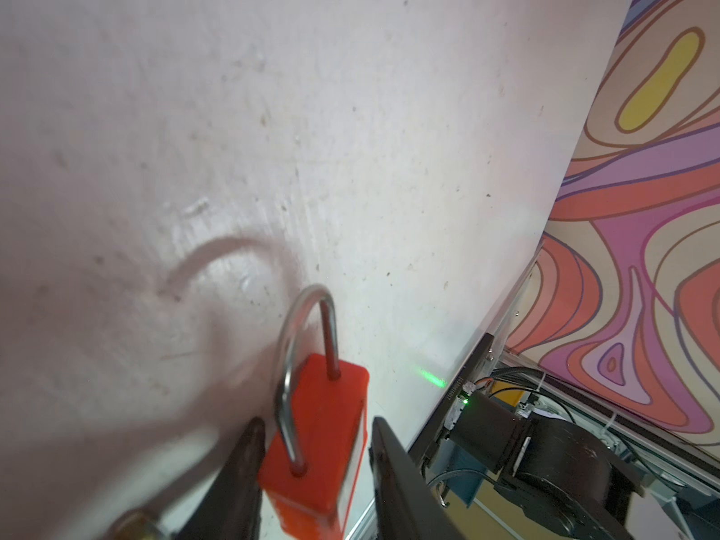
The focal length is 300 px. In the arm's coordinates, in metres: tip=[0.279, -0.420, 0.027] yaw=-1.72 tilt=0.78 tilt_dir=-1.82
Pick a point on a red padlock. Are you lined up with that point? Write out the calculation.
Red padlock: at (309, 469)
Spot straight below the gripper: (314, 440)
Offset right in the picture ~ -0.010 m
Offset up in the picture ~ 0.010 m (measured in the arm's xy plane; from this camera angle, the point appears below the landing spot)
Picture right, in the arm's axes = (cos(yaw), sin(yaw)) = (cos(-1.72), sin(-1.72)) = (-0.149, -0.989)
Picture up, in the arm's axes = (-sin(yaw), cos(yaw)) = (0.989, -0.149)
Move = offset right * picture right + offset up * picture up = -0.010 * (-0.149, -0.989) + 0.010 * (0.989, -0.149) = (0.011, 0.008) m
Target = tip + move = (0.279, -0.420) + (0.011, 0.008) = (0.290, -0.412) m
Distance to move = sqrt(0.011**2 + 0.008**2) = 0.014 m
Lined up (within 0.02 m)? 0.014 < 0.02, so yes
